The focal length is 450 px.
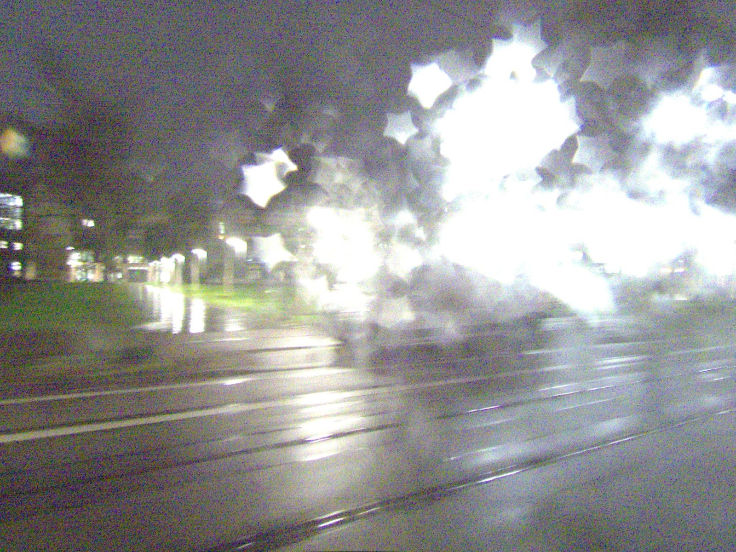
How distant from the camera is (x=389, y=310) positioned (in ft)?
32.1

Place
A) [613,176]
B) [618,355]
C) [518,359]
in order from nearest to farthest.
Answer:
[518,359] → [618,355] → [613,176]

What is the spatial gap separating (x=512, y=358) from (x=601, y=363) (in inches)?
61.0

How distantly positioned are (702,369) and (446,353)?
4530mm

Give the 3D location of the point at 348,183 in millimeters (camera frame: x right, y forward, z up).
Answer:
(-772, 17565, 3426)

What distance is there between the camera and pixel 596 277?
28459 mm

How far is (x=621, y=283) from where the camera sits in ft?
89.3

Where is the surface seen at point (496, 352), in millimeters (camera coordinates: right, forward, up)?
(2772, 9842, -1587)

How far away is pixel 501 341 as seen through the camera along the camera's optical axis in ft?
38.5

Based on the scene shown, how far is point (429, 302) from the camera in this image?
10.3 m

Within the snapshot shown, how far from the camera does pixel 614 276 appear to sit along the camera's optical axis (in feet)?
90.4

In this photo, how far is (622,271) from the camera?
89.4 ft

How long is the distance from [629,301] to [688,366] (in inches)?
830

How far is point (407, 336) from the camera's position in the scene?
1012 cm

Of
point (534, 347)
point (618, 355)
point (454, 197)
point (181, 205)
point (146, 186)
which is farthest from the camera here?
point (454, 197)

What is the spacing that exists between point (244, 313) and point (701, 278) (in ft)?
145

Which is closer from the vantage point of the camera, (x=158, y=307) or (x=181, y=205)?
(x=158, y=307)

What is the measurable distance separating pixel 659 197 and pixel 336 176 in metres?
12.1

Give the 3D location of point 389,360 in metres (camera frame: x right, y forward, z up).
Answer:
(0.42, 8.79, -1.58)

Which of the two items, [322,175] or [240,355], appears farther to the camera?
[322,175]

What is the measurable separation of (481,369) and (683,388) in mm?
4927

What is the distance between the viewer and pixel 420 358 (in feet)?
30.6

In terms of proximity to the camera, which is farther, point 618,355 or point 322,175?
point 322,175
